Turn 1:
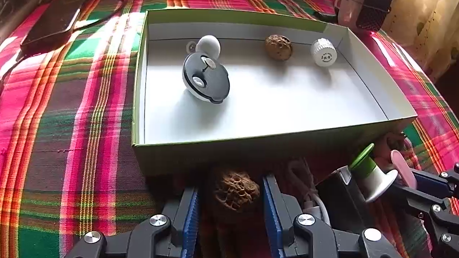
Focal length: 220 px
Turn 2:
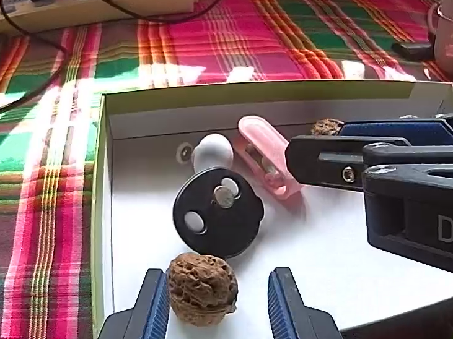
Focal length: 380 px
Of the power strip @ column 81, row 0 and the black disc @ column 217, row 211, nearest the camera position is the black disc.
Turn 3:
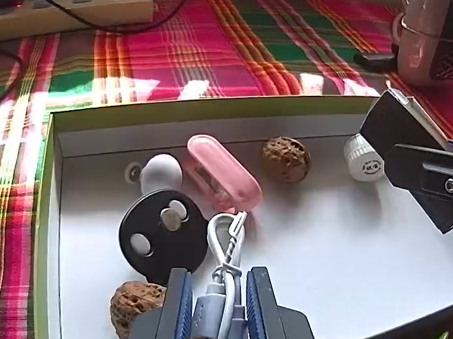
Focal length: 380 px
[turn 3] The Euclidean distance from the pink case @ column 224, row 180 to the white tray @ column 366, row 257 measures 3 inches.
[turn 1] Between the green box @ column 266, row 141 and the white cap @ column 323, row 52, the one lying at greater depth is the white cap.
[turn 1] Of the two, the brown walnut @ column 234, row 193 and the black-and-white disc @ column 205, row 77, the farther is the black-and-white disc.
